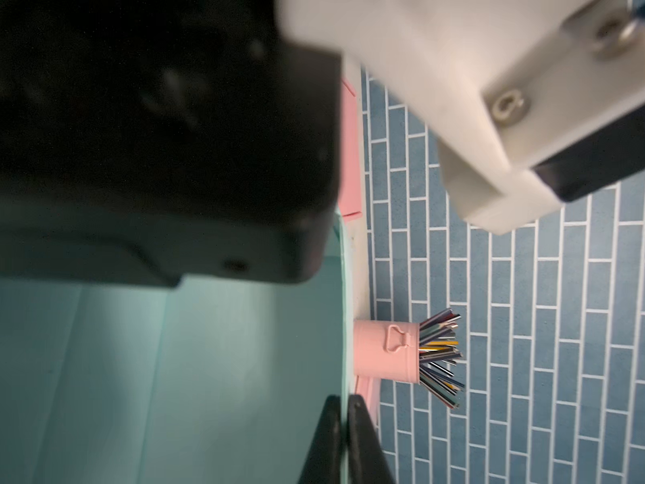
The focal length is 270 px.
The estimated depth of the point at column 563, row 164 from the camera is 60 mm.
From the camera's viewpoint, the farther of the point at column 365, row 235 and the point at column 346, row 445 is the point at column 365, row 235.
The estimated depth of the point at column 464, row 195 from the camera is 75 mm.
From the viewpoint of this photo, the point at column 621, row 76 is 47 mm away.
